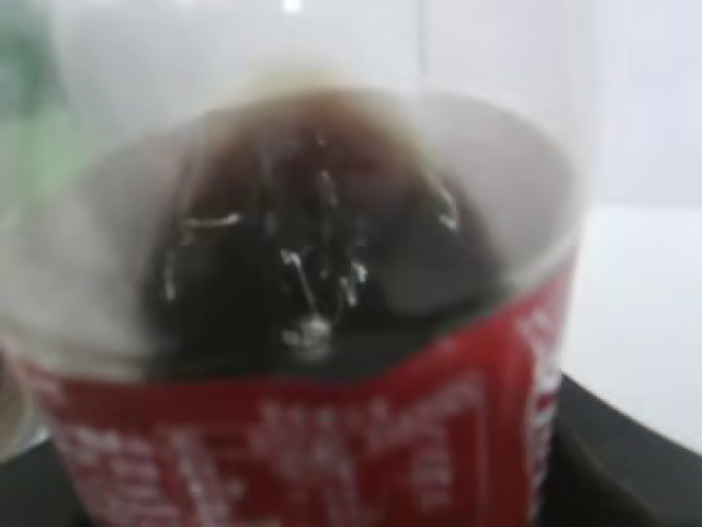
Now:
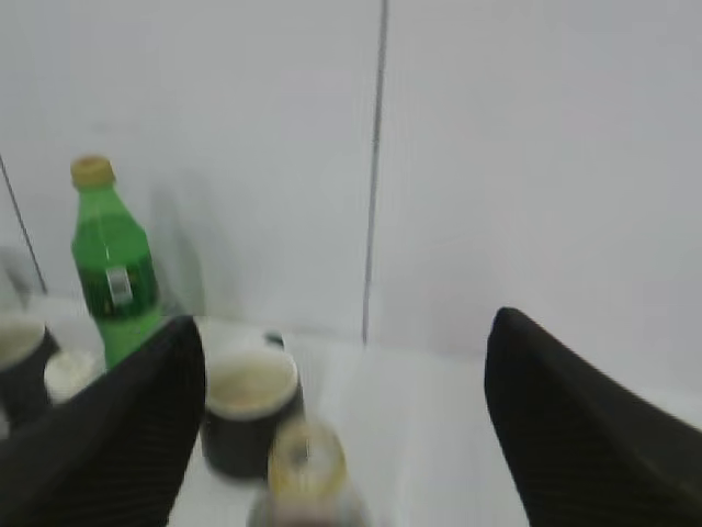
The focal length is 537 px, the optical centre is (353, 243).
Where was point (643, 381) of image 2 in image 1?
out of view
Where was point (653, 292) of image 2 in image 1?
out of view
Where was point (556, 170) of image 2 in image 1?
out of view
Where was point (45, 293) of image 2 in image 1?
out of view
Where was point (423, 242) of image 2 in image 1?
out of view
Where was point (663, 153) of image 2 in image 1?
out of view
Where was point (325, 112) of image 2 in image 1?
out of view
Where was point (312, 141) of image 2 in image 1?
out of view
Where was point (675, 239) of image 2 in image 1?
out of view
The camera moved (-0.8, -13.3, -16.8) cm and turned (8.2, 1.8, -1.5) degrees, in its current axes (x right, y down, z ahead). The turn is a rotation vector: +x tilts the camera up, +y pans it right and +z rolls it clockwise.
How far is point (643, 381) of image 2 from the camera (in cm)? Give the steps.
In image 1: out of view, so can't triangulate
Depth ≈ 54.0 cm
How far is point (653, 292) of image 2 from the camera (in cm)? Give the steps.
In image 1: out of view, so can't triangulate
Depth ≈ 48.7 cm
